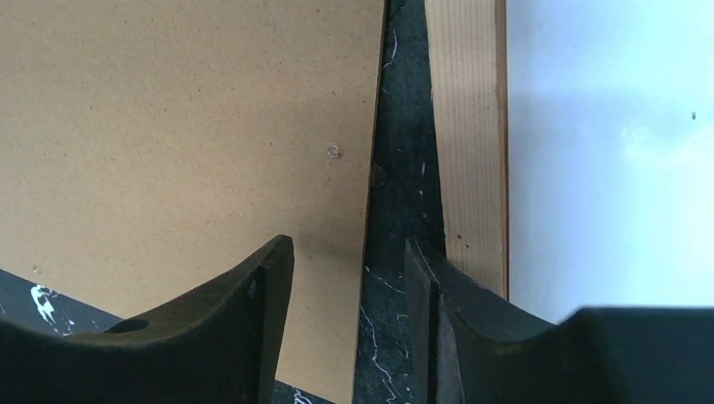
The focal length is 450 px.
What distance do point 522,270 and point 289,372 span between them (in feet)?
0.40

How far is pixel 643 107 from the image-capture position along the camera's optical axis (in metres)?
0.10

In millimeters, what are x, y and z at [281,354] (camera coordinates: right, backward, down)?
(-34, -201, 68)

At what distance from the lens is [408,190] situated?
0.14 m

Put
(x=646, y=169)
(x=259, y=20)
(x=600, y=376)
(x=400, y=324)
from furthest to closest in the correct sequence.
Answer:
(x=400, y=324), (x=259, y=20), (x=646, y=169), (x=600, y=376)

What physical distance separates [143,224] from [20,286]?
0.14 metres

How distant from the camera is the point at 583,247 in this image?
120 millimetres

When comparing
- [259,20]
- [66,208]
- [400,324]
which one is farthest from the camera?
[66,208]

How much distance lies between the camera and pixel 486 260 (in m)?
0.13

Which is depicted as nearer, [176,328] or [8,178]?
[176,328]

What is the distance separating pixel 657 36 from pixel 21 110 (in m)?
0.24

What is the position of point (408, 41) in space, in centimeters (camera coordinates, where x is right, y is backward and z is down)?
(1.4, -11.9, -4.3)

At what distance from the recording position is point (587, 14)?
97mm

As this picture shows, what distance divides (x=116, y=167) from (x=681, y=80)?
197mm

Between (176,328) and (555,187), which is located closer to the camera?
(176,328)

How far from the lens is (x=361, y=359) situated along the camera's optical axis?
186mm

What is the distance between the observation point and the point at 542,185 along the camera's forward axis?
0.12m

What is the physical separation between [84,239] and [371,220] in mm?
156

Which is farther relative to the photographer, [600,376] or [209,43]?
[209,43]

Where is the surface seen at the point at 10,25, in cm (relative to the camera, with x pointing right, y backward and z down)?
(-13.5, -17.6, -6.9)

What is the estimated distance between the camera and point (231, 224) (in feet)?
0.58

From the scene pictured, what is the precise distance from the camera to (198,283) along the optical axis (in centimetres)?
20.1

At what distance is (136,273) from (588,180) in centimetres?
20.0
